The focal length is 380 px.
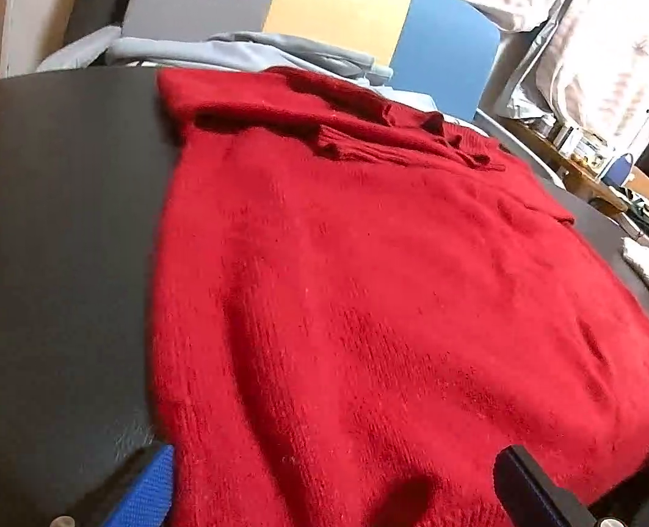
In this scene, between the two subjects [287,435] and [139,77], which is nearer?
[287,435]

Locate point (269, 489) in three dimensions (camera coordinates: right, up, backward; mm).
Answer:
(-18, -69, -100)

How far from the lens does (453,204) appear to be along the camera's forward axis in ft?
0.963

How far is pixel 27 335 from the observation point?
12.2 cm

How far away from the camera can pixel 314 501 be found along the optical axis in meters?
0.098

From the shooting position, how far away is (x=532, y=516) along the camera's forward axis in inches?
2.59

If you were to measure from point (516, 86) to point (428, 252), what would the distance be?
149.1 centimetres

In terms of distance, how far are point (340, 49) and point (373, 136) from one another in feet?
2.285

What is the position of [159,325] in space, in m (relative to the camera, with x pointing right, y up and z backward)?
(-0.068, -0.023, -0.143)

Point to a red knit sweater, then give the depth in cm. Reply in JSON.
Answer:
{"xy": [387, 334], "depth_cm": 16.8}

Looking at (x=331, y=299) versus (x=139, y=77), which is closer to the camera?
(x=331, y=299)

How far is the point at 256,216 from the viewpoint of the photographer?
0.205 m

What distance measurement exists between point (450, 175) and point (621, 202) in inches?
64.80

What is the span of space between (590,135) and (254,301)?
1.845 metres

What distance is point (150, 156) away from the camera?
252mm

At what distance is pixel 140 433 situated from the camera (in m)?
0.110

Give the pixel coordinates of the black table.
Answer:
(3, 273)

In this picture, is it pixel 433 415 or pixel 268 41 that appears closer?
pixel 433 415

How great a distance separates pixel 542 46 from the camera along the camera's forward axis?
115.2 cm
